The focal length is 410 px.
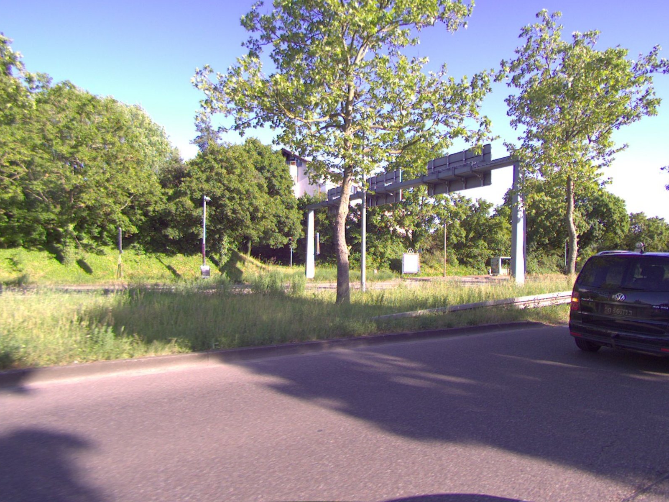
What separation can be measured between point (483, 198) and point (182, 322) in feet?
165

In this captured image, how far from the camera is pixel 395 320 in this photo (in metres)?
7.68

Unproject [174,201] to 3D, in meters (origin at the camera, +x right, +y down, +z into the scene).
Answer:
(-11.79, -3.51, 29.92)

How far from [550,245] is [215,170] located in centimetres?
5056

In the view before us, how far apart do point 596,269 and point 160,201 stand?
30.4 meters

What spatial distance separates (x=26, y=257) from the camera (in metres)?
27.7

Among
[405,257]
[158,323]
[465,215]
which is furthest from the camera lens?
[465,215]

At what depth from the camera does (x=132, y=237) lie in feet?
108

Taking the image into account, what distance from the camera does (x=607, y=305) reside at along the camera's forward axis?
5504 mm

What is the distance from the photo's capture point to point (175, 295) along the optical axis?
409 inches

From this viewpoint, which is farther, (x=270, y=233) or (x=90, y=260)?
(x=270, y=233)

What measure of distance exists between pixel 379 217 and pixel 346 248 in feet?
109

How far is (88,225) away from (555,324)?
1354 inches

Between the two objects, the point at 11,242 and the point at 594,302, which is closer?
the point at 594,302

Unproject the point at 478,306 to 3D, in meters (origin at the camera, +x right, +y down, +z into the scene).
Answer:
(3.23, 1.19, 9.37)

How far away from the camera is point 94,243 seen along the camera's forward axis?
104 ft

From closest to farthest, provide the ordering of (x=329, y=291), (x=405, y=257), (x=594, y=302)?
(x=594, y=302), (x=329, y=291), (x=405, y=257)

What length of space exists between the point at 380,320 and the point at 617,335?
3.43 metres

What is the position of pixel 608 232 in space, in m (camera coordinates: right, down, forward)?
(42.91, -2.79, 66.39)

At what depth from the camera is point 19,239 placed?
28839mm

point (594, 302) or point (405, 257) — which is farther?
point (405, 257)

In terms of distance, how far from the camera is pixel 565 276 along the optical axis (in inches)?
233

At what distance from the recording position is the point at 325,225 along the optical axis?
163 ft
